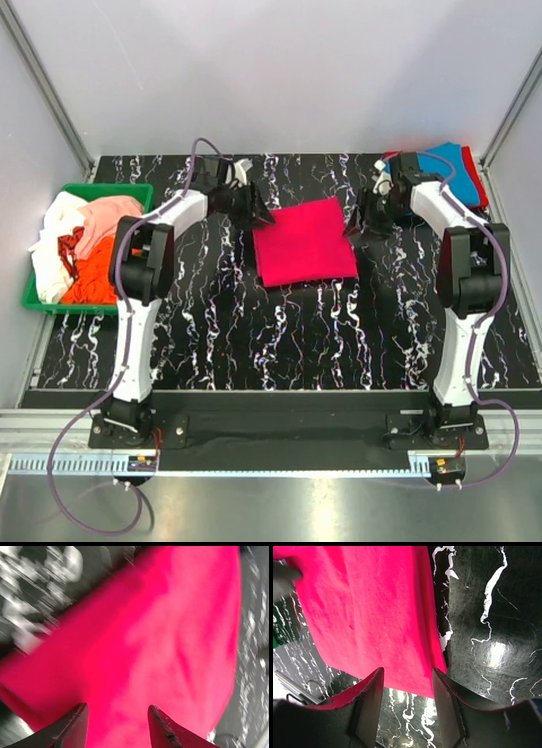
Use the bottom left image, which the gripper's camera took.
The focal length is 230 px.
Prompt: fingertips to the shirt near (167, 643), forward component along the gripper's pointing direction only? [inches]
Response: About 2.7 in.

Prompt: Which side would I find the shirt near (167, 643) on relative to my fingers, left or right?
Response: Right.

